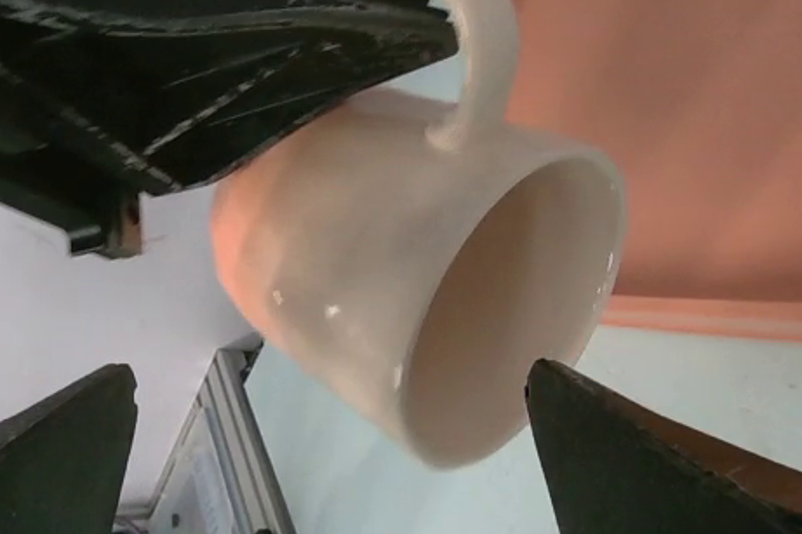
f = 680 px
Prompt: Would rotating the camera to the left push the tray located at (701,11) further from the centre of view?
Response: yes

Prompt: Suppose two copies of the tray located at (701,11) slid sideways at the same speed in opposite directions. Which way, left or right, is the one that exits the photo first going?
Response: right

